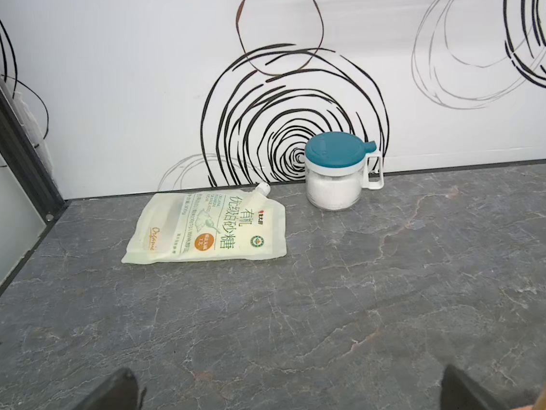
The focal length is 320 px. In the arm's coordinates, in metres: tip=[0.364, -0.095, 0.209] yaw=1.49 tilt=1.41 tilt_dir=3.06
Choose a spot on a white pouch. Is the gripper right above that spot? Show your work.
White pouch: pixel (214, 225)
Going straight down, the gripper lands: below the image
Error right in the image ≈ -0.105 m
Error up in the image ≈ 0.293 m
Image right, in the arm's axes = (cos(yaw), sin(yaw)) = (cos(1.49), sin(1.49)) = (0.081, 0.997)
Image up, in the arm's axes = (-sin(yaw), cos(yaw)) = (-0.997, 0.081)
Move = error right * image right + error up * image up = -0.105 * (0.081, 0.997) + 0.293 * (-0.997, 0.081) = (-0.301, -0.081) m
Target = tip + move = (0.364, -0.095) + (-0.301, -0.081) = (0.063, -0.176) m
Length of the move = sqrt((-0.301)^2 + (-0.081)^2) = 0.312 m
Lined up (within 0.02 m)? 0.312 >= 0.02, so no
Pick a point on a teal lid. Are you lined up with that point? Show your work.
Teal lid: pixel (333, 148)
Going straight down, the gripper lands: below the image
Error right in the image ≈ 0.061 m
Error up in the image ≈ 0.349 m
Image right, in the arm's axes = (cos(yaw), sin(yaw)) = (cos(1.49), sin(1.49)) = (0.081, 0.997)
Image up, in the arm's axes = (-sin(yaw), cos(yaw)) = (-0.997, 0.081)
Move = error right * image right + error up * image up = 0.061 * (0.081, 0.997) + 0.349 * (-0.997, 0.081) = (-0.343, 0.089) m
Target = tip + move = (0.364, -0.095) + (-0.343, 0.089) = (0.021, -0.006) m
Length of the move = sqrt((-0.343)^2 + 0.089^2) = 0.354 m
Lined up (within 0.02 m)? 0.354 >= 0.02, so no
